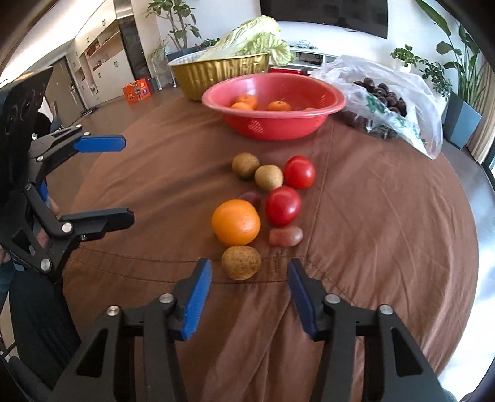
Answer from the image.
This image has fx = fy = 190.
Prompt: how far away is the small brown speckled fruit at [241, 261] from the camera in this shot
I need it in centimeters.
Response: 12.1 cm from the camera.

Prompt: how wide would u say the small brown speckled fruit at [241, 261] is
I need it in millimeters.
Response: I'd say 27 mm.

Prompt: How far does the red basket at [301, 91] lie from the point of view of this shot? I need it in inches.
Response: That's 10.2 in.

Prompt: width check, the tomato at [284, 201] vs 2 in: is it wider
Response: No.

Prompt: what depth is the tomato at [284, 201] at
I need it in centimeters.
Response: It's about 14.1 cm away.

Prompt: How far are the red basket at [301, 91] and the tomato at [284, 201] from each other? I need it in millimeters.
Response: Close to 239 mm.

